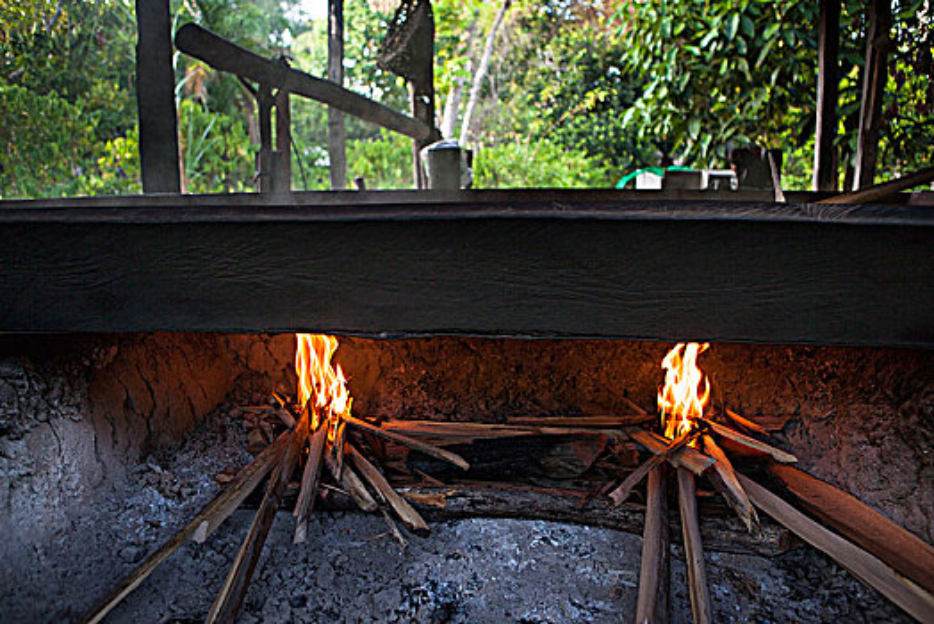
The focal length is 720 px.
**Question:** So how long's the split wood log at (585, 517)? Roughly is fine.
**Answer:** about 1.0 metres

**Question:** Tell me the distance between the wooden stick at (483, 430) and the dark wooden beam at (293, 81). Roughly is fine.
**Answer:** about 2.0 metres

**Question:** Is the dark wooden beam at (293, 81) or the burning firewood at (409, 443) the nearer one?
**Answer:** the burning firewood

